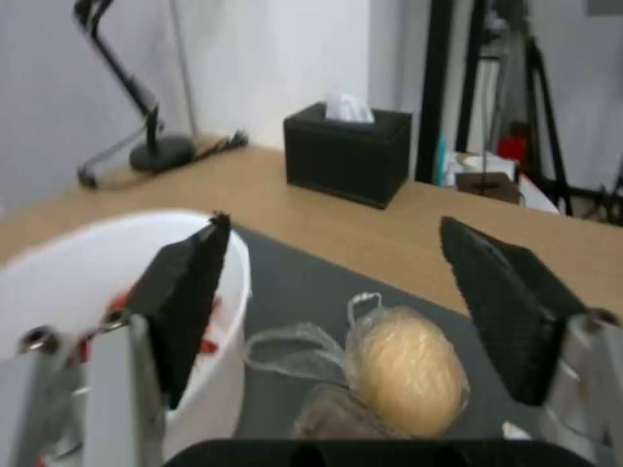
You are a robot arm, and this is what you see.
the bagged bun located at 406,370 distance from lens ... 23.4 centimetres.
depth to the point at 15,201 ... 73.2 centimetres.
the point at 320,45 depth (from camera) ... 60.9 centimetres.
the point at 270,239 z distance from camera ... 46.1 centimetres.
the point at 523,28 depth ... 202.0 centimetres.
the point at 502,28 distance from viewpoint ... 166.9 centimetres.
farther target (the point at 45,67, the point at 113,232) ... The point at 45,67.
